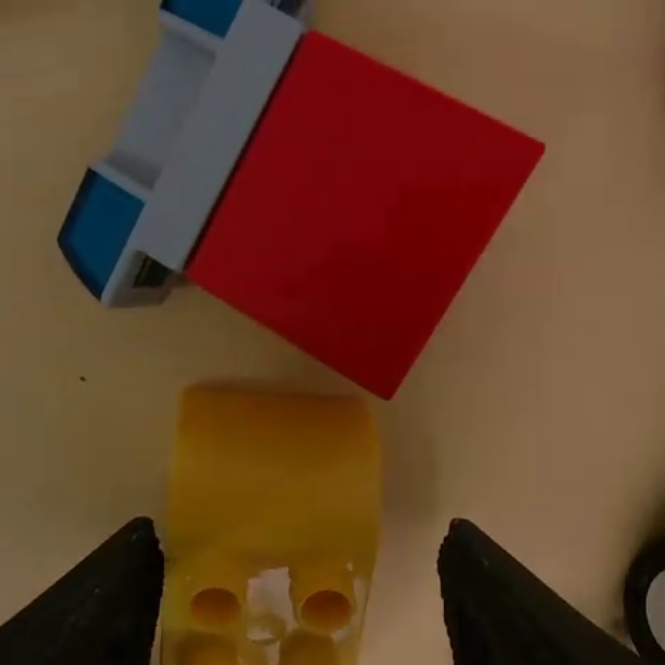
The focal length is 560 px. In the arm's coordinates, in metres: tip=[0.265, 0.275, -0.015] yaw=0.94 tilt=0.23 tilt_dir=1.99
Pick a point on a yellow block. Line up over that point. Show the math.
Yellow block: at (277, 473)
Going straight down, the gripper lands at: (299, 550)
Offset right in the picture ≈ -0.004 m
Offset up in the picture ≈ 0.018 m
Picture right, in the arm's axes = (cos(yaw), sin(yaw)) = (cos(0.94), sin(0.94)) = (0.590, 0.808)
Picture up, in the arm's axes = (-sin(yaw), cos(yaw)) = (-0.808, 0.590)
Move = offset right · picture right + offset up · picture up = -0.004 · (0.590, 0.808) + 0.018 · (-0.808, 0.590) = (-0.017, 0.007) m
New position = tip + move = (0.265, 0.275) + (-0.017, 0.007) = (0.248, 0.282) m
Distance to move = √((-0.017)² + 0.007²) = 0.018 m
Lined up to begin with (within 0.02 m)? 0.018 < 0.02, so yes
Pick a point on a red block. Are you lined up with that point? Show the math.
Red block: at (370, 200)
Going straight down, the gripper lands at: (299, 550)
Offset right in the picture ≈ 0.006 m
Offset up in the picture ≈ 0.058 m
Picture right, in the arm's axes = (cos(yaw), sin(yaw)) = (cos(0.94), sin(0.94)) = (0.590, 0.808)
Picture up, in the arm's axes = (-sin(yaw), cos(yaw)) = (-0.808, 0.590)
Move = offset right · picture right + offset up · picture up = 0.006 · (0.590, 0.808) + 0.058 · (-0.808, 0.590) = (-0.043, 0.039) m
New position = tip + move = (0.265, 0.275) + (-0.043, 0.039) = (0.222, 0.314) m
Distance to move = √((-0.043)² + 0.039²) = 0.058 m
Lined up (within 0.02 m)? 0.058 ≥ 0.02, so no
